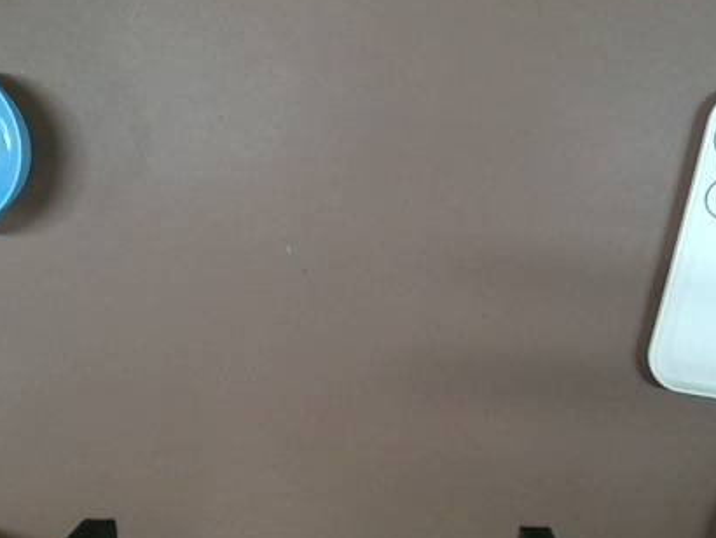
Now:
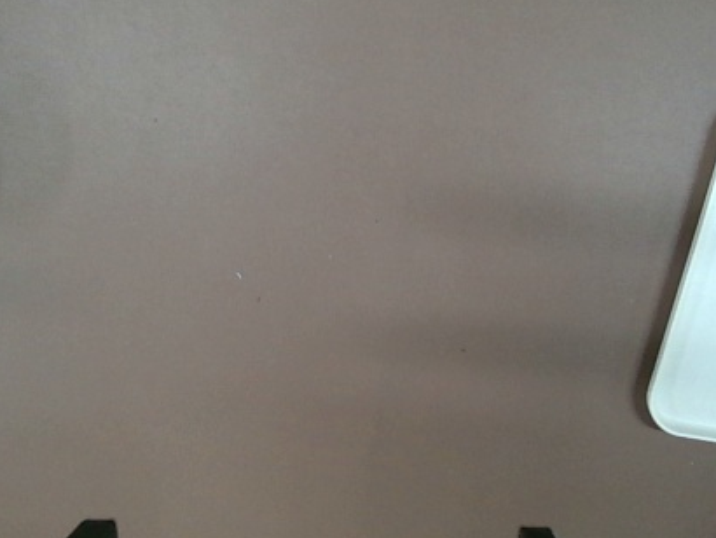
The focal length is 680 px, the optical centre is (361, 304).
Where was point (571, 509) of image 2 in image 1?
[583, 461]
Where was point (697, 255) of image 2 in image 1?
[687, 229]
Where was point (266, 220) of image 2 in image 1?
[312, 202]
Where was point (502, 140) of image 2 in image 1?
[513, 131]
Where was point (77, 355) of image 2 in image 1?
[149, 320]
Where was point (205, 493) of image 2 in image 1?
[256, 445]
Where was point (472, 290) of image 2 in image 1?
[490, 262]
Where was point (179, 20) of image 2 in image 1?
[240, 34]
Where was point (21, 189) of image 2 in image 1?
[106, 177]
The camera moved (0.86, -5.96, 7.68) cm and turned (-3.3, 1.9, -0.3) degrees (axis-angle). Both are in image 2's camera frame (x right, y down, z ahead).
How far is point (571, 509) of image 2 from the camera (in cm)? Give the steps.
In image 1: (583, 461)
Lens distortion: small
Without the rotation = (583, 461) rotated by (3.3, -1.9, 0.3) degrees = (555, 420)
Parallax in y = 420 - 509 = -89 px
Pixels from centre = 420 - 304 = 116 px
Depth = (focal length * move down - pixels from centre * move ahead) / parallax = (680 * (-5.96) - 116 * 7.68) / (-89) = (-4052.8 - 890.88) / (-89) = -4943.68 / (-89) = 55.5 cm
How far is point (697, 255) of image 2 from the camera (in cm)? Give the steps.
In image 1: (687, 229)
Lens distortion: small
Without the rotation = (687, 229) rotated by (3.3, -1.9, 0.3) degrees = (663, 192)
Parallax in y = 192 - 255 = -63 px
Pixels from centre = 192 - 304 = -112 px
Depth = (focal length * move down - pixels from centre * move ahead) / parallax = (680 * (-5.96) - (-112) * 7.68) / (-63) = (-4052.8 - (-860.16)) / (-63) = -3192.64 / (-63) = 50.7 cm
